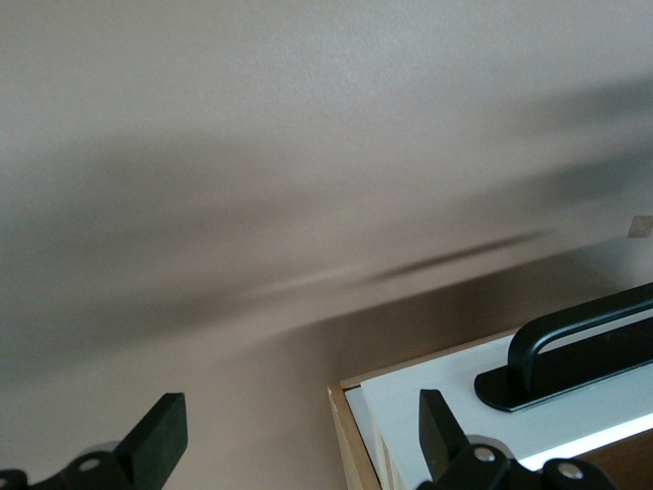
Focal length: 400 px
### Could you estimate how far the surface at (228, 18) is from the camera?
0.257 m

### Give a pixel on the white panel, and its distance along the optical axis in meters. If it isn't there, say 'None'.
(403, 403), 0.215 m

### Estimate how far from the lens the surface at (48, 359) is.
0.301 m

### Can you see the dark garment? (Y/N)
N

